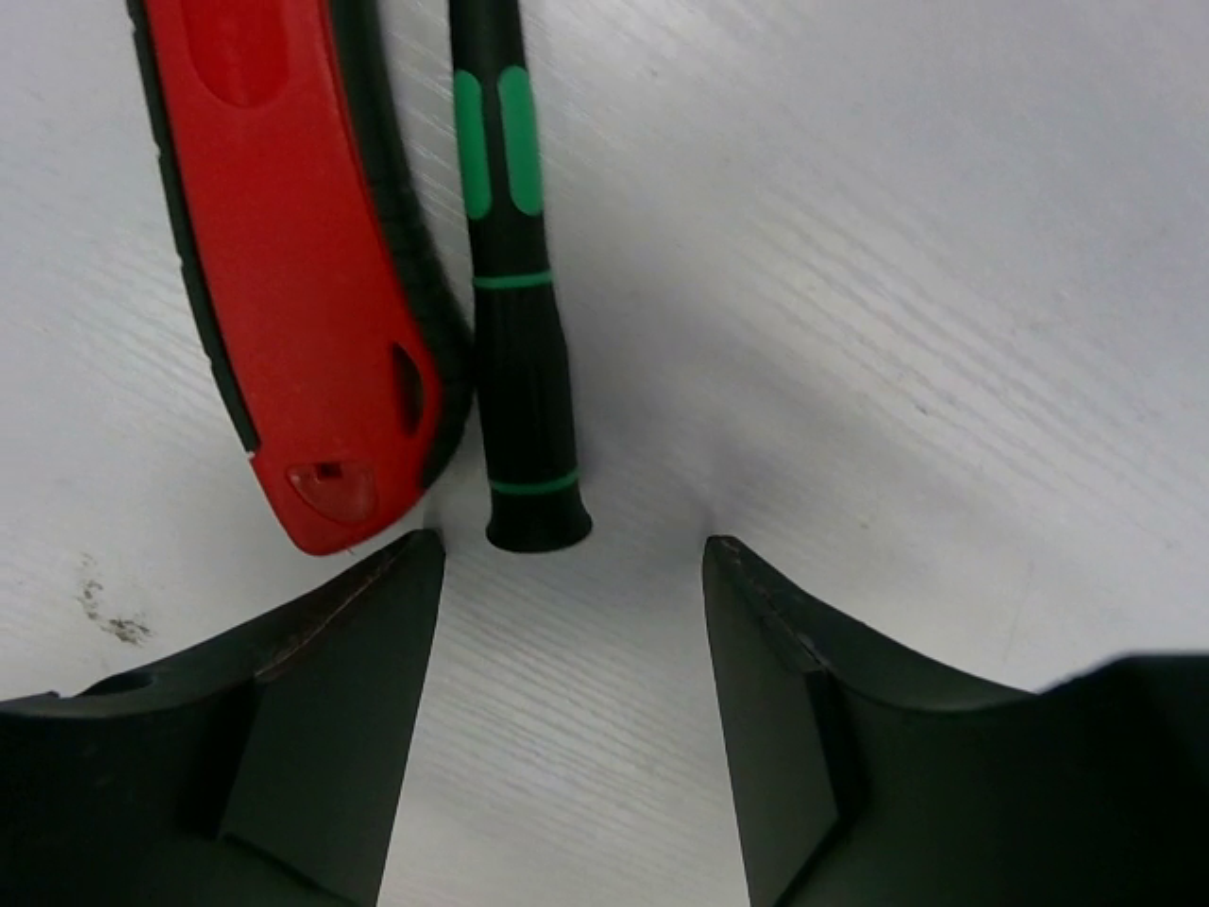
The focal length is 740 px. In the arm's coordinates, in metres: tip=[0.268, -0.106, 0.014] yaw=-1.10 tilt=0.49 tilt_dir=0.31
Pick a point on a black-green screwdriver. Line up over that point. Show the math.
Black-green screwdriver: pixel (539, 514)
Going straight down, the gripper lands at: (568, 544)
Error right in the image ~ -0.006 m
Error up in the image ~ 0.015 m
Image right, in the arm's axes = (cos(yaw), sin(yaw)) = (cos(-1.10), sin(-1.10)) = (0.454, -0.891)
Image up, in the arm's axes = (-sin(yaw), cos(yaw)) = (0.891, 0.454)
Move = error right * image right + error up * image up = -0.006 * (0.454, -0.891) + 0.015 * (0.891, 0.454) = (0.011, 0.012) m
Target = tip + move = (0.268, -0.106) + (0.011, 0.012) = (0.279, -0.094) m
Distance to move = sqrt(0.011**2 + 0.012**2) = 0.016 m
Lined up before the move (within 0.02 m)? 0.016 < 0.02, so yes
